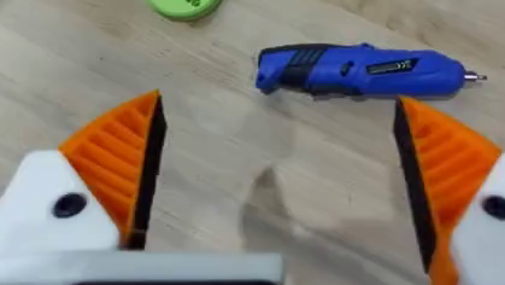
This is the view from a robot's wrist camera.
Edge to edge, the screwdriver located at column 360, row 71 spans 0.052 m.
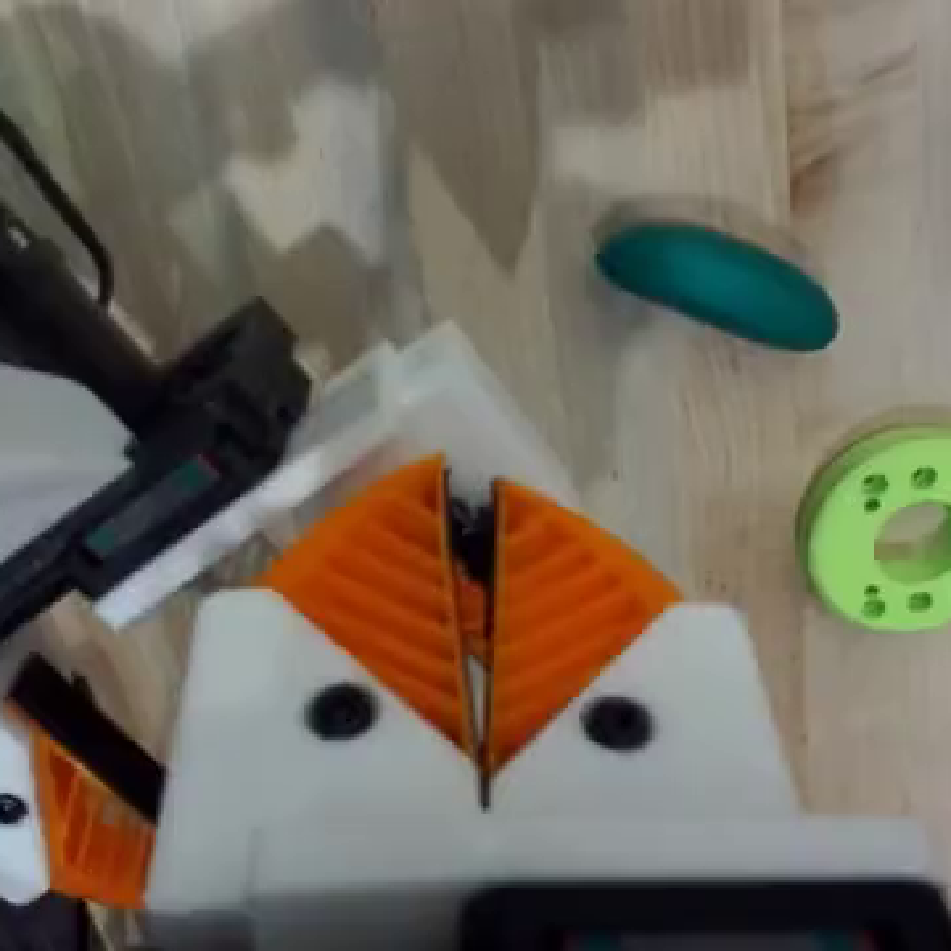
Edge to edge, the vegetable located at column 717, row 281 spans 0.032 m.
